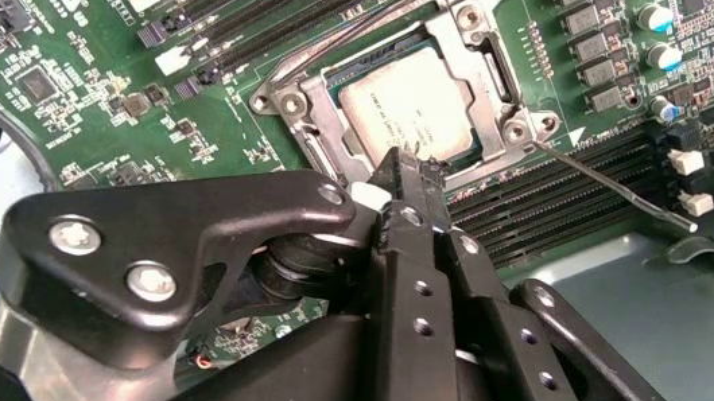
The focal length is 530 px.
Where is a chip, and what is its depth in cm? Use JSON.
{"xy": [407, 105], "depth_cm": 19.5}
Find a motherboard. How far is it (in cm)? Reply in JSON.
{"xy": [189, 35], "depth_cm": 18.5}
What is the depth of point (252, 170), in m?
0.22
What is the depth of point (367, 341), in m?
0.09
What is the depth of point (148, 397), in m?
0.07
